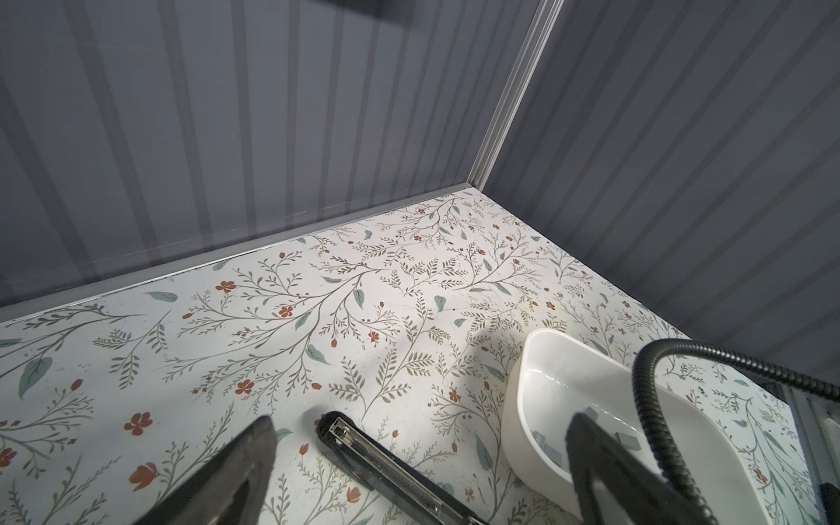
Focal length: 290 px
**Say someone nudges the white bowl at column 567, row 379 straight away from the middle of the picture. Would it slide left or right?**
right

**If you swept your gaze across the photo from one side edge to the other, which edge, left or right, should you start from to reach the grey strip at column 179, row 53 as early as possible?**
left

